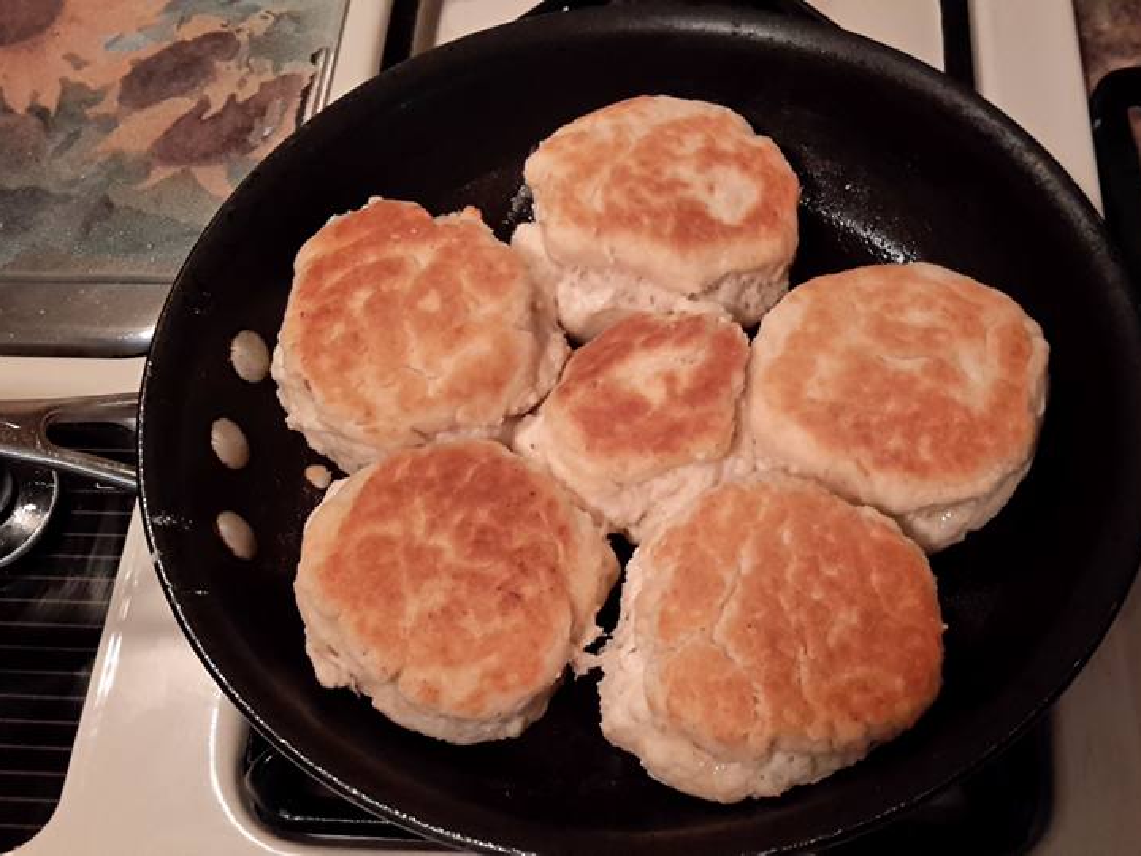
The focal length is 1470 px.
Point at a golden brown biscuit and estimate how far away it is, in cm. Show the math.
Pixel: (770, 639)
Edges: (606, 734), (923, 554)
Size in the image = sqrt((923 - 606)^2 + (734 - 554)^2) = 365 px
Actual size: about 8.6 cm
Depth = focal length * actual size / size in the image = 1470 * 8.6 / 365 = 34.6 cm
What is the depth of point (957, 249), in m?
0.432
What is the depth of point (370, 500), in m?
0.373
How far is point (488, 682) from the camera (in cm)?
34.8
